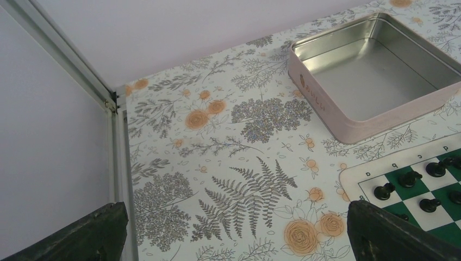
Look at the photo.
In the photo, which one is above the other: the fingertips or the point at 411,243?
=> the fingertips
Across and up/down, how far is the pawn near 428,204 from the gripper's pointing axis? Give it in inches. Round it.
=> 9 in right and 5 in down
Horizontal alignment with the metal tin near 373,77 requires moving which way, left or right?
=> right
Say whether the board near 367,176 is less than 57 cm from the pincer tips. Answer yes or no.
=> yes
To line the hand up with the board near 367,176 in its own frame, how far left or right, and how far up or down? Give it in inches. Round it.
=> 7 in right and 5 in down
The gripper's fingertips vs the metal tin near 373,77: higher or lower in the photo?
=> lower
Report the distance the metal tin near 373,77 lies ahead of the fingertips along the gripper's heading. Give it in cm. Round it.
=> 33 cm
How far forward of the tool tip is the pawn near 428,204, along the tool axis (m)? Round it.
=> 0.14 m
